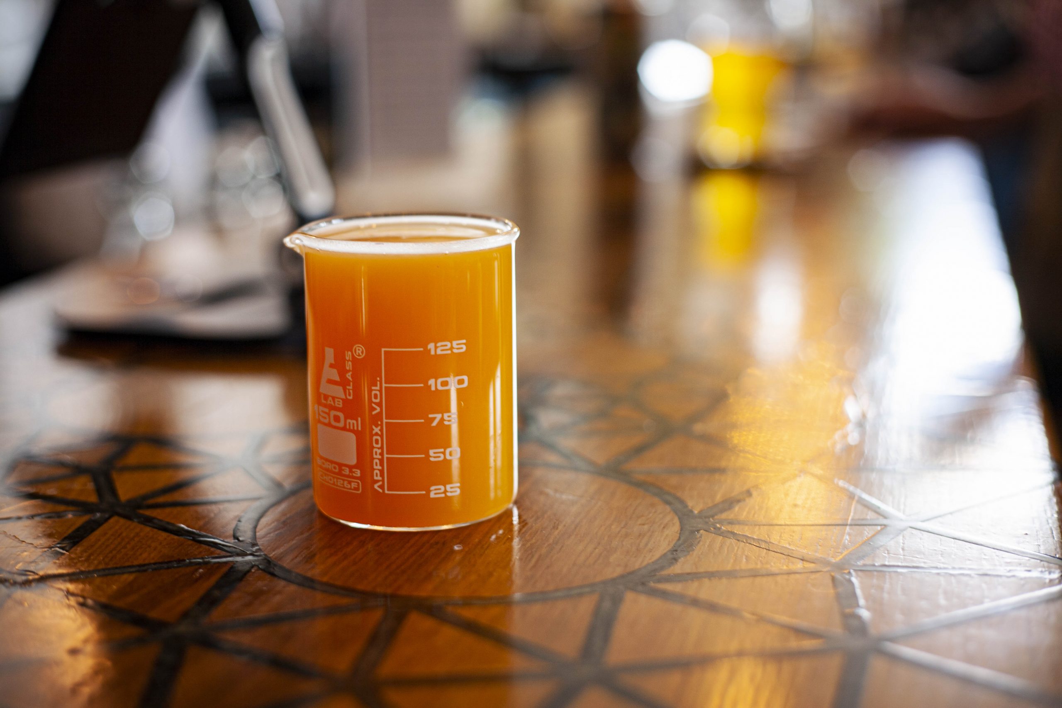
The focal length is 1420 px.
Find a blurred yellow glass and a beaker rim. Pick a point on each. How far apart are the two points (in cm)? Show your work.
Blurred yellow glass: pixel (738, 105), depth ≈ 109.6 cm
Beaker rim: pixel (396, 220), depth ≈ 41.0 cm
Gap across the image ≈ 25.0 cm
Depth gap = 109.6 - 41.0 = 68.6 cm
Total distance = √(gap across the image² + depth gap²) = √(25.0² + 68.6²) = 73.0 cm
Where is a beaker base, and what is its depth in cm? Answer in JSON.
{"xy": [415, 529], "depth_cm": 38.2}
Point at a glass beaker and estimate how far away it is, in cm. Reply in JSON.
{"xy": [410, 367], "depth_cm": 37.5}
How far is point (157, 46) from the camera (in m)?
0.604
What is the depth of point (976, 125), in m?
1.437
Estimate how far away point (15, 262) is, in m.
1.004
